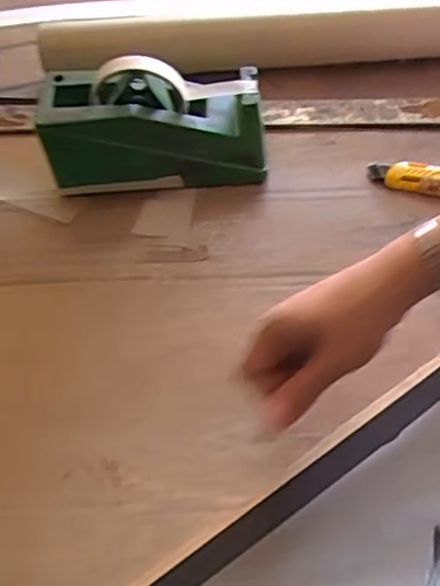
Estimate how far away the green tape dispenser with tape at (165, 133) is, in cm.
60.4
